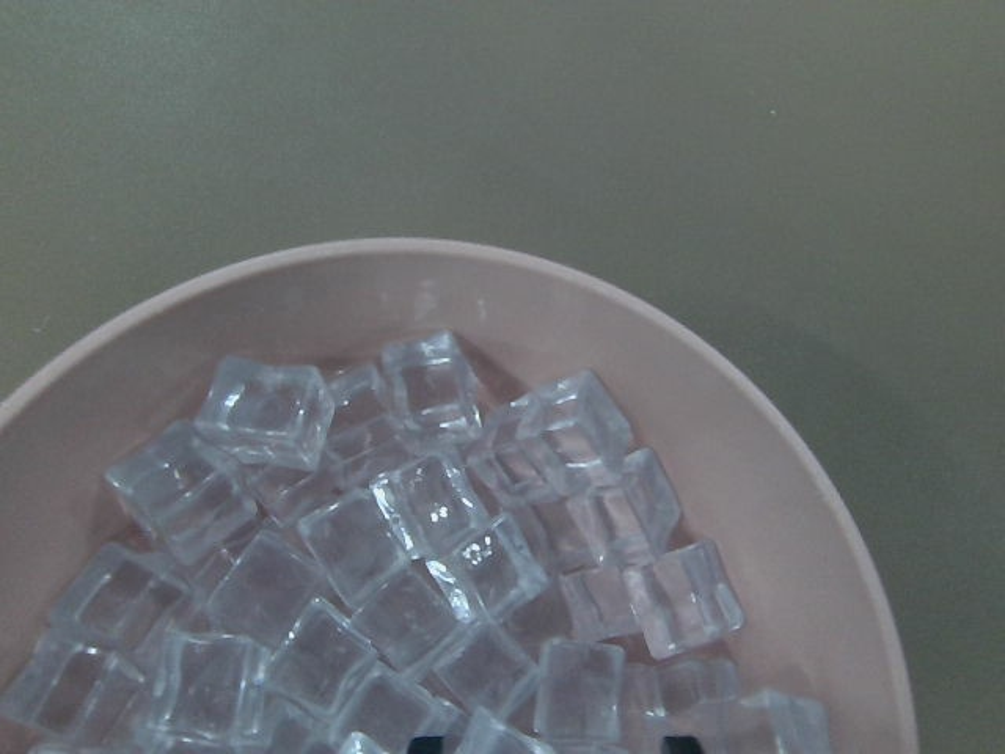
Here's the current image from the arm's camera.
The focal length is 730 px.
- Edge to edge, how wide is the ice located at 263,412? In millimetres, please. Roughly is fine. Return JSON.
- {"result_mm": 29}
